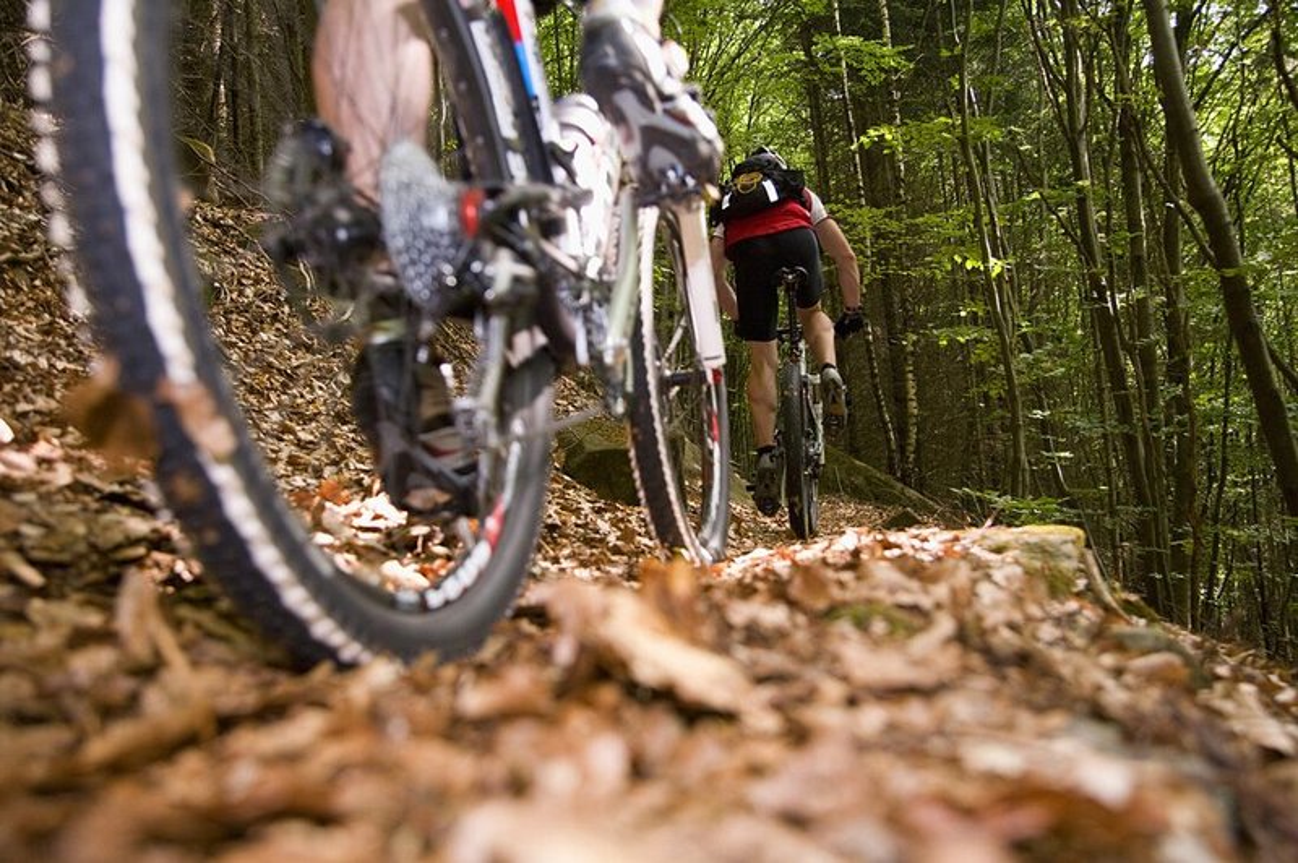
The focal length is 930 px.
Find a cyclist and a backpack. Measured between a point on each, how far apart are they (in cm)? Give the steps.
Cyclist: pixel (760, 302), depth ≈ 372.6 cm
Backpack: pixel (758, 188), depth ≈ 362.6 cm
Difference in the image plane ≈ 42.8 cm
Depth difference = 372.6 - 362.6 = 10.0 cm
Total distance = √(difference in the image plane² + depth difference²) = √(42.8² + 10.0²) = 44.0 cm
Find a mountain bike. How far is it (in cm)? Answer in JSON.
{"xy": [799, 414], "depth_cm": 358.6}
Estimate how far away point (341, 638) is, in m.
1.272
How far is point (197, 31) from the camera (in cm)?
541.7
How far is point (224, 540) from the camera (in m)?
1.204
